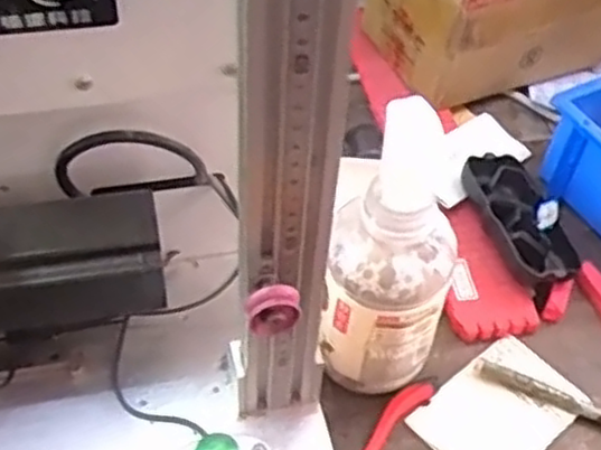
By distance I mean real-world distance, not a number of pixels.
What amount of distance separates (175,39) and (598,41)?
47.1 centimetres

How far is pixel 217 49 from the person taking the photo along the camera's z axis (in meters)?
0.386

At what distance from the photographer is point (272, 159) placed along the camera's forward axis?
1.118ft

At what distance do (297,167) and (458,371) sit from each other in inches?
10.16

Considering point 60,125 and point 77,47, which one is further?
point 60,125

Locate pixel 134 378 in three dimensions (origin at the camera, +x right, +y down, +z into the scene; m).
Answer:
(-0.100, 0.093, 0.497)

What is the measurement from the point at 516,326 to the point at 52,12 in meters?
0.362

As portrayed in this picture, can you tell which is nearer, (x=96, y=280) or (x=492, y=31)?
(x=96, y=280)

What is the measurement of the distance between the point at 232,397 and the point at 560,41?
1.374ft

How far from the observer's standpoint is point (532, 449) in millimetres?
506

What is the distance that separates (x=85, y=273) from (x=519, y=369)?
0.291 metres

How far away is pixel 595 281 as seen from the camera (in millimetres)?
574

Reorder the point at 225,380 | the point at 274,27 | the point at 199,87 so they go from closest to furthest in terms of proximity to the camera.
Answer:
the point at 274,27 < the point at 199,87 < the point at 225,380

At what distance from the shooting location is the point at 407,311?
45.0 centimetres

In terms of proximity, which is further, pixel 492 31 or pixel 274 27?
pixel 492 31

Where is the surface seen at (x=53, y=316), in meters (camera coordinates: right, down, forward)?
(-0.135, 0.050, 0.453)

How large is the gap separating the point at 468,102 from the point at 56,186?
1.214 feet

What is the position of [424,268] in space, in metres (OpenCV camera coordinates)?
(0.066, 0.023, 0.435)

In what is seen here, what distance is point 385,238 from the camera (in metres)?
0.429

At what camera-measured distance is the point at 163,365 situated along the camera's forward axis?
507 millimetres

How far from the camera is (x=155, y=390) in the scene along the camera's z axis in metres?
0.495

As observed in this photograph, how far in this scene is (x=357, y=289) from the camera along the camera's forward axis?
1.431 ft

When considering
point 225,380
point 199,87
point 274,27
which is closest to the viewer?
point 274,27
